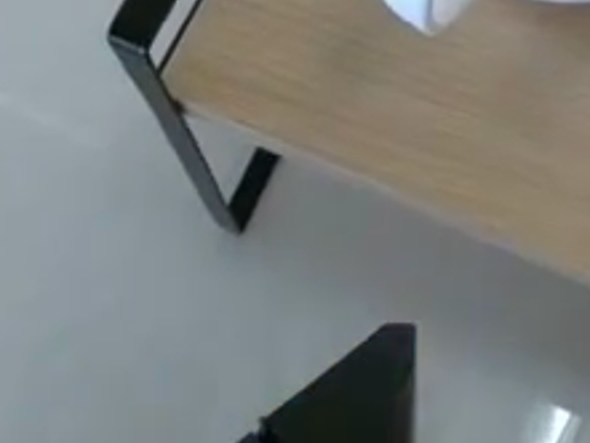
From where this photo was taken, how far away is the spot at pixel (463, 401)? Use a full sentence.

By my estimate, the spot at pixel (463, 401) is 14.9 inches from the camera.

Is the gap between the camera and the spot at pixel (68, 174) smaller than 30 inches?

Yes

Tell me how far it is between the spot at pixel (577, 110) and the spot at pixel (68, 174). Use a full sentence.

The spot at pixel (577, 110) and the spot at pixel (68, 174) sit about 10.3 inches from each other.

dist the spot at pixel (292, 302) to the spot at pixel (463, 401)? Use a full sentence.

The spot at pixel (292, 302) and the spot at pixel (463, 401) are 3.5 inches apart.

